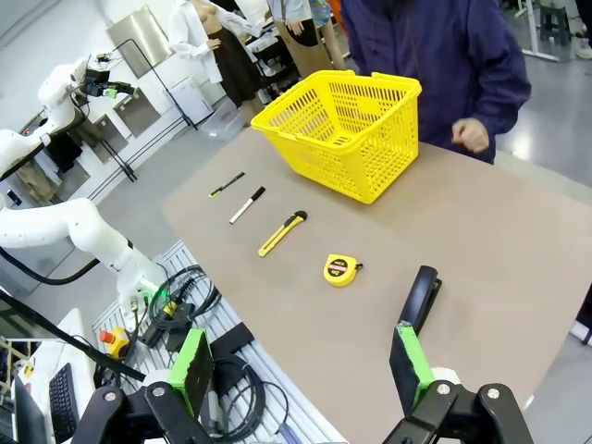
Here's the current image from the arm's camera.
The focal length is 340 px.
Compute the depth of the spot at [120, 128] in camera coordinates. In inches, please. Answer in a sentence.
The estimated depth of the spot at [120, 128] from the camera is 144.1in.
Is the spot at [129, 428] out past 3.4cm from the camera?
yep
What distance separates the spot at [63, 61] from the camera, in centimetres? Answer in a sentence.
The estimated depth of the spot at [63, 61] from the camera is 285.0cm.
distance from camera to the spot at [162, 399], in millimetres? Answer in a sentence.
The z-distance from the camera to the spot at [162, 399] is 88mm.
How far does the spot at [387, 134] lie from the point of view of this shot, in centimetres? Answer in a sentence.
Relative to the camera, the spot at [387, 134] sits at a depth of 58.5cm.
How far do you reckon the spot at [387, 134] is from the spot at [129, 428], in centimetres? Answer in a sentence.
As the crow flies, the spot at [387, 134] to the spot at [129, 428] is 60.2cm.
